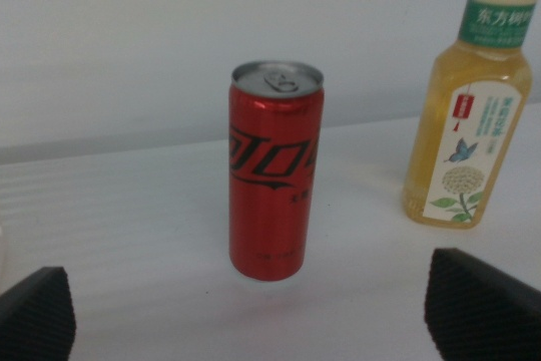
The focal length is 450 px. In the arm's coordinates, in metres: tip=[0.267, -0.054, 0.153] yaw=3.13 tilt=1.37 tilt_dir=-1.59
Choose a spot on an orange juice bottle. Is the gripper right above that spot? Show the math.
Orange juice bottle: pixel (467, 119)
Going straight down, the gripper lands: below the image
Gap right in the image: about 0.164 m
Gap up in the image: about 0.203 m
Image right, in the arm's axes = (cos(yaw), sin(yaw)) = (cos(3.13), sin(3.13)) = (-1.000, 0.012)
Image up, in the arm's axes = (-sin(yaw), cos(yaw)) = (-0.012, -1.000)
Move = gap right * image right + gap up * image up = 0.164 * (-1.000, 0.012) + 0.203 * (-0.012, -1.000) = (-0.166, -0.201) m
Goal = tip + move = (0.267, -0.054) + (-0.166, -0.201) = (0.101, -0.255) m
Distance to move = sqrt((-0.166)^2 + (-0.201)^2) = 0.261 m
Lined up (within 0.02 m)? 0.261 >= 0.02, so no
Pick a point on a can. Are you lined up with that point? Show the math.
Can: pixel (274, 170)
Going straight down, the gripper lands: below the image
Gap right in the image: about 0.024 m
Gap up in the image: about 0.145 m
Image right, in the arm's axes = (cos(yaw), sin(yaw)) = (cos(3.13), sin(3.13)) = (-1.000, 0.012)
Image up, in the arm's axes = (-sin(yaw), cos(yaw)) = (-0.012, -1.000)
Move = gap right * image right + gap up * image up = 0.024 * (-1.000, 0.012) + 0.145 * (-0.012, -1.000) = (-0.026, -0.145) m
Goal = tip + move = (0.267, -0.054) + (-0.026, -0.145) = (0.241, -0.199) m
Distance to move = sqrt((-0.026)^2 + (-0.145)^2) = 0.147 m
Lined up (within 0.02 m)? 0.147 >= 0.02, so no
